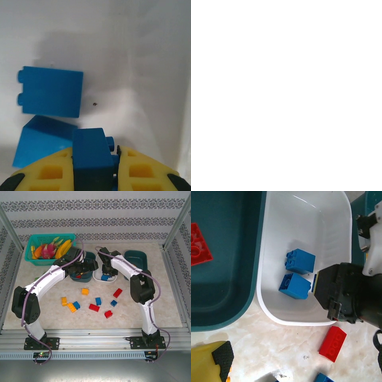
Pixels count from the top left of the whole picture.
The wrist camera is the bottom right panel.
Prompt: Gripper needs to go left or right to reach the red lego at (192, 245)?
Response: left

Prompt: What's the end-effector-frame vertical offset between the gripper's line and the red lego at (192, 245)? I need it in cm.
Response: up by 3.7 cm

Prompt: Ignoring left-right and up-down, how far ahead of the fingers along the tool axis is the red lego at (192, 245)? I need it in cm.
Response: 12.9 cm

